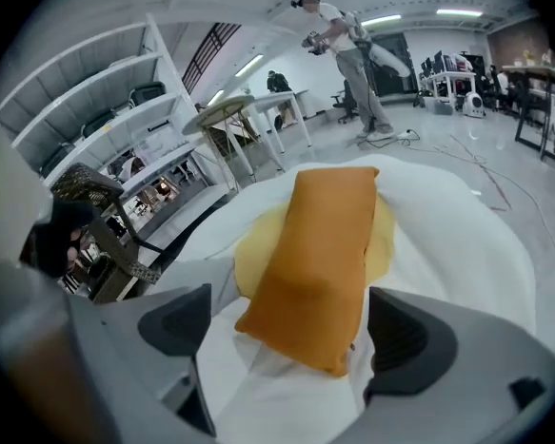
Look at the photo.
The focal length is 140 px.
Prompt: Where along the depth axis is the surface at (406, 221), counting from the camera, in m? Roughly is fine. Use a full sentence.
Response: The surface at (406, 221) is at a depth of 0.22 m.

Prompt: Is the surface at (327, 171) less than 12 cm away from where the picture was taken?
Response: no

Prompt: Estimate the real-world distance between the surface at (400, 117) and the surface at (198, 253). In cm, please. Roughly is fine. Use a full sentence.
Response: In the real scene, the surface at (400, 117) and the surface at (198, 253) are separated by 313 cm, point to point.

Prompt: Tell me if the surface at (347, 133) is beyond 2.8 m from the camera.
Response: no

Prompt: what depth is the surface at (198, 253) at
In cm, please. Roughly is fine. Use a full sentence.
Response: Measured from the camera, the surface at (198, 253) is 45 cm away.

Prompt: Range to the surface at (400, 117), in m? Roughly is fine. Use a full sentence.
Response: Seen from the camera, the surface at (400, 117) lies at a depth of 1.55 m.

